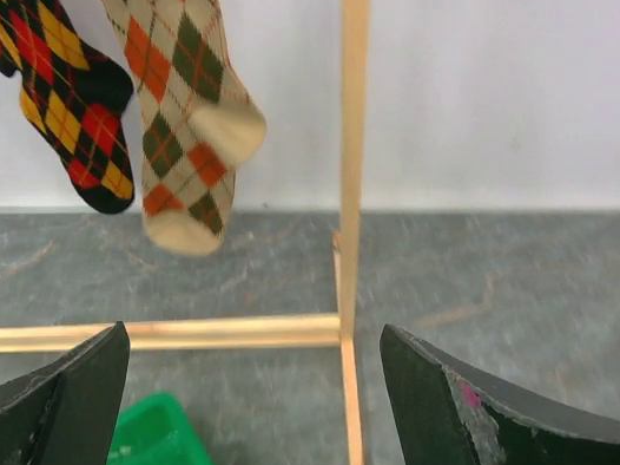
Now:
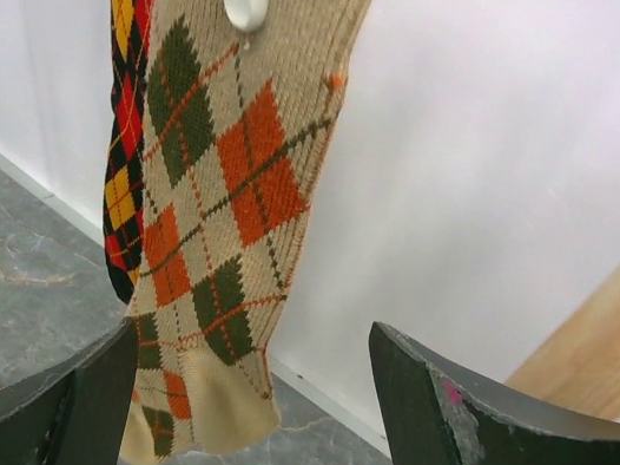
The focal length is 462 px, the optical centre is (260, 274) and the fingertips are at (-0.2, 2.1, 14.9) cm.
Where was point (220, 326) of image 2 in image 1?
[199, 71]
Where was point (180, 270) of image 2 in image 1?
[159, 57]
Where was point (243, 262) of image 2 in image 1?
[188, 11]
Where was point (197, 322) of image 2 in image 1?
[186, 85]
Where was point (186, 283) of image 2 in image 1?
[166, 64]
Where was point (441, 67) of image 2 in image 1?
out of view
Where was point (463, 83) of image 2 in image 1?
out of view
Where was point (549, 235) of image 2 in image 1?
out of view
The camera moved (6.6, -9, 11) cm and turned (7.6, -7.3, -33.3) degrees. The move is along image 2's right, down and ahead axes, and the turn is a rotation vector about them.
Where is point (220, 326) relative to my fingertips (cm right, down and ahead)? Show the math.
Match in image 1: (199, 71)
Lens distortion: small
With the camera's turn undone = (199, 71) rotated by (-7.6, 7.3, 33.3) degrees = (356, 153)
Disparity in y = 153 - 326 = -173 px
Pixels from centre = 153 - 274 = -121 px
Depth = (focal length * move down - pixels from centre * move ahead) / disparity = (462 * (-9) - (-121) * 11) / (-173) = (-4158 - (-1331)) / (-173) = -2827 / (-173) = 16.3 cm
Right of the camera = (x - centre x) * depth / focal length = (220 - 260) * 16.3 / 462 = -1.4 cm
Down from the camera = (y - centre y) * depth / focal length = (326 - 274) * 16.3 / 462 = 1.8 cm
Offset = (right, down, depth) - fingertips = (-1.4, 1.8, 16.3) - (-0.2, 2.1, 14.9) = (-1.2, -0.3, 1.4) cm
If I closed now, would that point be between the fingertips? maybe
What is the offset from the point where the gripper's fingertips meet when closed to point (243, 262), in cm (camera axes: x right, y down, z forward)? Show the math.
Match in image 1: (188, 11)
Lens distortion: small
With the camera's turn undone = (188, 11) rotated by (-7.6, 7.3, 33.3) degrees = (377, 102)
Disparity in y = 102 - 262 = -160 px
Pixels from centre = 102 - 274 = -172 px
Depth = (focal length * move down - pixels from centre * move ahead) / disparity = (462 * (-9) - (-172) * 11) / (-160) = (-4158 - (-1892)) / (-160) = -2266 / (-160) = 14.2 cm
Right of the camera = (x - centre x) * depth / focal length = (243 - 260) * 14.2 / 462 = -0.5 cm
Down from the camera = (y - centre y) * depth / focal length = (262 - 274) * 14.2 / 462 = -0.4 cm
Offset = (right, down, depth) - fingertips = (-0.5, -0.4, 14.2) - (-0.2, 2.1, 14.9) = (-0.3, -2.5, -0.7) cm
If I closed now, would that point be between the fingertips? no
